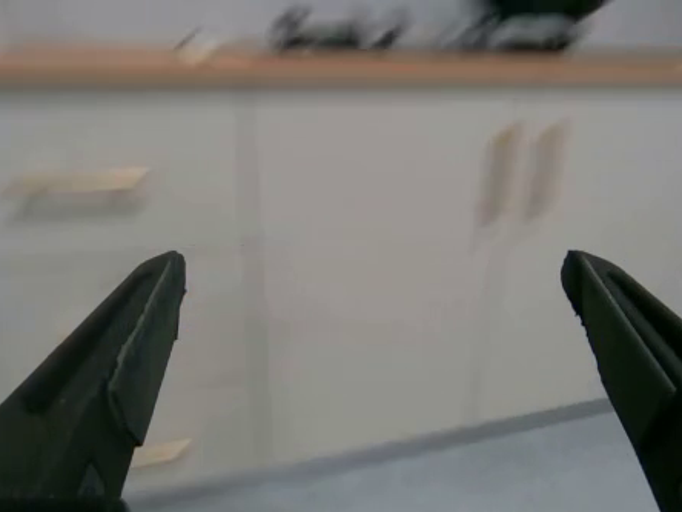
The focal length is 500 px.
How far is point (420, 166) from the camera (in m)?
0.753
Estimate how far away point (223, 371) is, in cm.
82.0
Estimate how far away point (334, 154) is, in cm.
70.1
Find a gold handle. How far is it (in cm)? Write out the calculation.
Location: (549, 148)
Opposite edges: (538, 217), (554, 125)
Span in the image = √((554 - 538)² + (217 - 125)²) = 93 px
Actual span ≈ 15.7 cm
Depth = focal length · actual span / span in the image = 500 · 15.7 / 93 = 84.4 cm
